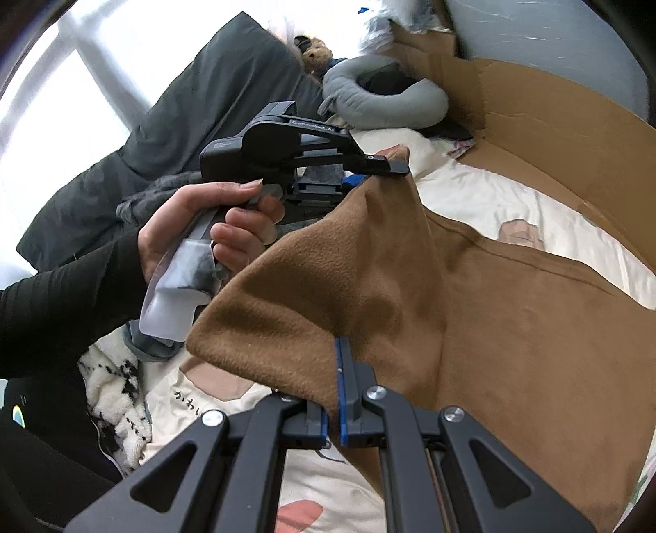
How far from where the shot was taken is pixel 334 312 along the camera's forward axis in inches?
4.77

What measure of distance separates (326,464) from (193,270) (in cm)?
24.7

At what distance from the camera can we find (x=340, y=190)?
23.7cm

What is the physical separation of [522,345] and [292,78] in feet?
2.336

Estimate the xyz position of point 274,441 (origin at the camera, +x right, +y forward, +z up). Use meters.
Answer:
(-0.015, 0.059, -0.045)

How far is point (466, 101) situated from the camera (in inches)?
16.01

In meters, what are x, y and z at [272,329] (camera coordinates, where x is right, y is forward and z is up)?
(-0.022, 0.094, -0.019)

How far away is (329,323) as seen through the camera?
120 millimetres

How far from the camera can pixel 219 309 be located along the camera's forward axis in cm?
8.6

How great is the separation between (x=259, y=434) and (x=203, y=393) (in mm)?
381

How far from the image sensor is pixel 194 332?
0.082 metres

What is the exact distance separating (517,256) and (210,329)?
33.5cm

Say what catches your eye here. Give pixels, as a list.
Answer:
- black sleeve (62,304)

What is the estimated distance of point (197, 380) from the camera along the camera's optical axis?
37.7 centimetres

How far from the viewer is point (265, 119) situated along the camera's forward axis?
6.34 inches

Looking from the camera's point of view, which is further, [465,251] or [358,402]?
[465,251]

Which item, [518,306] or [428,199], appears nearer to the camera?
[518,306]

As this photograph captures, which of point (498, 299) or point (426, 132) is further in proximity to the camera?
point (426, 132)
